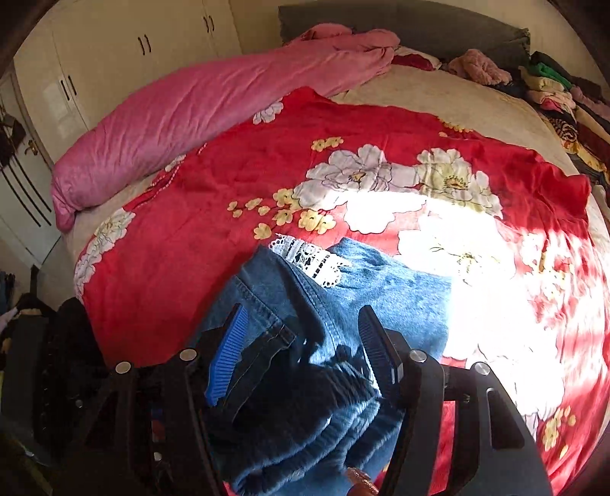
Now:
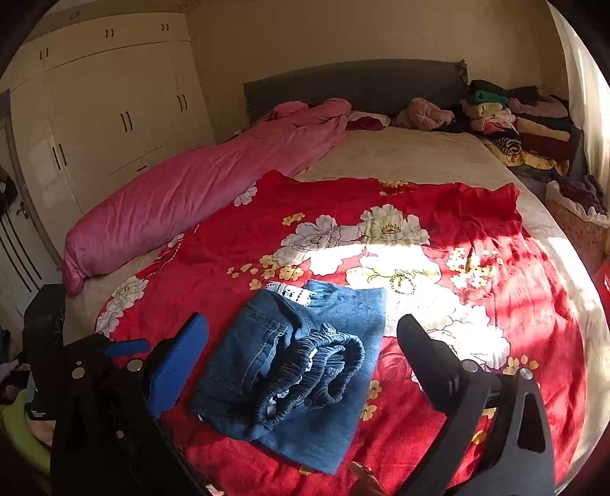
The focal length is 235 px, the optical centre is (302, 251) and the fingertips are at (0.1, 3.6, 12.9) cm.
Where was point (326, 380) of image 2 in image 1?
[346, 446]
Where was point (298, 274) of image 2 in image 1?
[327, 225]
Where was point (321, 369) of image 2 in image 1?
[341, 431]
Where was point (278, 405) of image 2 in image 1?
[265, 477]
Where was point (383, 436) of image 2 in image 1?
out of view
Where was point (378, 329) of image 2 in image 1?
[438, 346]
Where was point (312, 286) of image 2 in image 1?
[346, 249]
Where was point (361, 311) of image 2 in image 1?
[419, 314]
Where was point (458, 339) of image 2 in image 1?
[519, 373]
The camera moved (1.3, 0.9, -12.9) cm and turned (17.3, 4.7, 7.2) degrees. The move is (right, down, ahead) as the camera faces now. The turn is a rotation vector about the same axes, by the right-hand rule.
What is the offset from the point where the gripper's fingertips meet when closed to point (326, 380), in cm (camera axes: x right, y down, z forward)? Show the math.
Same point in image 1: (346, 446)
Lens distortion: too large to triangulate
Depth by eye ≈ 19.5 cm
Right of the camera ≈ 2.3 cm
Down from the camera ≈ 12.1 cm
Offset = (right, down, depth) − fingertips = (2.3, 12.1, 19.5) − (0.1, 3.6, 12.9) = (2.2, 8.5, 6.6) cm
Would the fingertips close on that exact spot? no
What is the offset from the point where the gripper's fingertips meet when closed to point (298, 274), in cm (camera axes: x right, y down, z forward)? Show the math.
Same point in image 1: (327, 225)
Lens distortion: small
Corrected for the turn = (327, 225) rotated by (-17.3, -4.7, -7.2) degrees = (309, 295)
Shift in y = 295 − 274 = 21 px
Pixels from centre = 295 − 251 = 44 px
Depth = (focal length × move down − pixels from centre × move ahead) ÷ shift = (235 × 0.9 − 44 × (-12.9)) ÷ 21 = (211.5 − (-567.6)) ÷ 21 = 779.1 ÷ 21 = 37.1 cm
Right of the camera = (x − centre x) × depth ÷ focal length = (298 − 302) × 37.1 ÷ 235 = -0.6 cm
Down from the camera = (y − centre y) × depth ÷ focal length = (274 − 251) × 37.1 ÷ 235 = 3.6 cm
Offset = (right, down, depth) − fingertips = (-0.6, 3.6, 37.1) − (0.1, 3.6, 12.9) = (-0.7, 0.0, 24.2) cm
Would the fingertips close on that exact spot? no
